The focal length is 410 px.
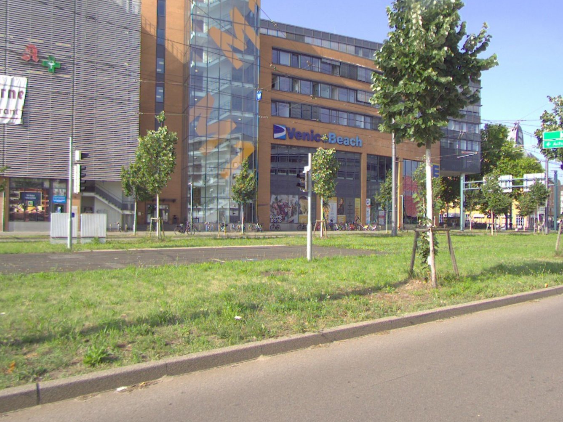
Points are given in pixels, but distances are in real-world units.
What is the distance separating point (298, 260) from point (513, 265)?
601 cm

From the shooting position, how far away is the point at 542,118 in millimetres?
16798

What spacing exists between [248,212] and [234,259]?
35.9 metres

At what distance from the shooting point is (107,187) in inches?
1572

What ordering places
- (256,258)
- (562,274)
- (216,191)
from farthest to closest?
(216,191) > (256,258) > (562,274)

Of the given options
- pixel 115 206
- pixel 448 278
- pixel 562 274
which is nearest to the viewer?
pixel 448 278

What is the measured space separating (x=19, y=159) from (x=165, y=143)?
20870 mm

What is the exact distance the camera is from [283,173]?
52660 millimetres

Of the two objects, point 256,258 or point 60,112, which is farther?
point 60,112

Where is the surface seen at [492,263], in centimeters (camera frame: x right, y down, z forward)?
(601, 145, 1215)

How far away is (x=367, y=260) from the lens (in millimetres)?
13285

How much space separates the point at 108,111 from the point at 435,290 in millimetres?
39674

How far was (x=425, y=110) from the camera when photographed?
25.0 feet

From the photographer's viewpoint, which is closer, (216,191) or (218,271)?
(218,271)

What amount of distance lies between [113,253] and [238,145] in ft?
105

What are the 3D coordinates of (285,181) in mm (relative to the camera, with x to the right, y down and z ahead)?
(485, -3558, 52904)

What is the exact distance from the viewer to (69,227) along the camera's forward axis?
19017 millimetres

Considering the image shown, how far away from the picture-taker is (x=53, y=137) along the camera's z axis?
3616cm

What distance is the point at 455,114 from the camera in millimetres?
8669

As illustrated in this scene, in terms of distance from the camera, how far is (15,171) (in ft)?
115

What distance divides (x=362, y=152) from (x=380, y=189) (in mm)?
10448

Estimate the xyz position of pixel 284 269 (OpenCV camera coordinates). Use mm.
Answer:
(71, 1498, 11022)

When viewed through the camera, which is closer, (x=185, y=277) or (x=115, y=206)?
(x=185, y=277)
